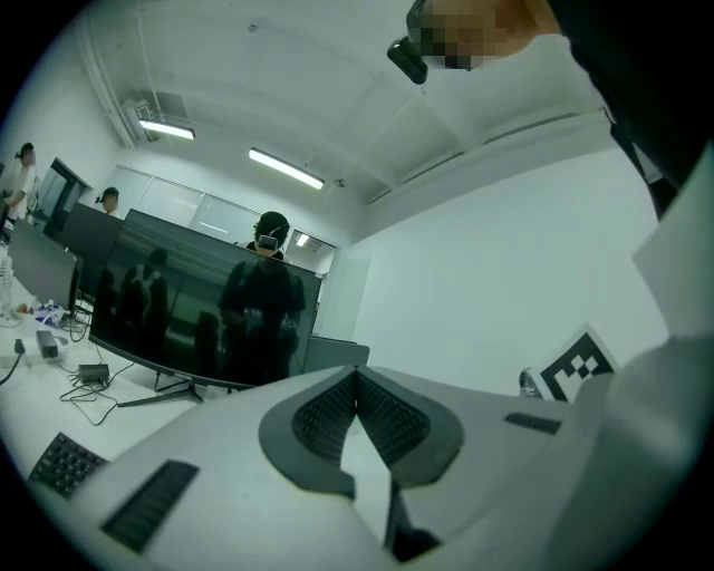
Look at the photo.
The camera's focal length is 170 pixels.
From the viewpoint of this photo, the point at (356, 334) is 223 cm away.
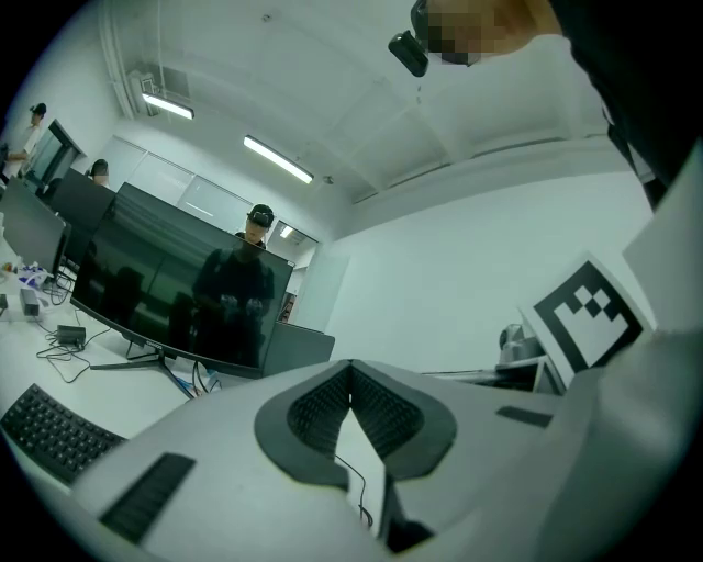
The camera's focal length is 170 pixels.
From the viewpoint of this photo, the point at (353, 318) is 195 cm away.
